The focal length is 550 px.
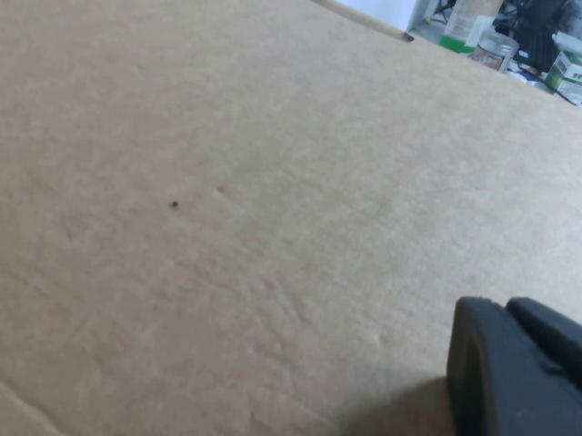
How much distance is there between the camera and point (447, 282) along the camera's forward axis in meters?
0.142

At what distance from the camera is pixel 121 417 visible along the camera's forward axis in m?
0.100

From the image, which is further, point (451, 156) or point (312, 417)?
point (451, 156)

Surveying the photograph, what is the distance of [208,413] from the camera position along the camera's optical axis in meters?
0.103

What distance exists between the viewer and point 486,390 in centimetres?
8.1

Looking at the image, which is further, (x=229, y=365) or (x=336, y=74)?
(x=336, y=74)

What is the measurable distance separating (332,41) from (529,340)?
0.187 metres

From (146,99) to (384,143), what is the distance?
0.267ft

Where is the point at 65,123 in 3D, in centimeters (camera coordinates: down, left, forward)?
(-3.0, 6.5, 16.5)

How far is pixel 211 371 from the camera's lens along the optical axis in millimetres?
110

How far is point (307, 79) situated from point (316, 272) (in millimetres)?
106

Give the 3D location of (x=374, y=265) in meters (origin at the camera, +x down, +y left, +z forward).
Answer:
(0.010, -0.023, 0.141)

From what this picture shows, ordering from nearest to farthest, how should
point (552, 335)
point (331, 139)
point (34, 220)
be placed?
1. point (552, 335)
2. point (34, 220)
3. point (331, 139)

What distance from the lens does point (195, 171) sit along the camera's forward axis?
0.159 m

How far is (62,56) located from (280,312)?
0.131 meters

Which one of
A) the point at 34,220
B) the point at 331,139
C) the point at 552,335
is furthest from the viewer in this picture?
the point at 331,139

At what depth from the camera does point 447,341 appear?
12.6cm

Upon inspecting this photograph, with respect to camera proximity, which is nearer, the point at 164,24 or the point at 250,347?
the point at 250,347

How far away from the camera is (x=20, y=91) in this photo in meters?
0.173

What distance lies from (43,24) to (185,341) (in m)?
0.156

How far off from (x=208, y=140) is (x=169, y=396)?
0.090m

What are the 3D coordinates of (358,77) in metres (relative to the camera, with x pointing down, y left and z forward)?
(-0.061, -0.030, 0.226)

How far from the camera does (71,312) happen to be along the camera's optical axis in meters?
0.115
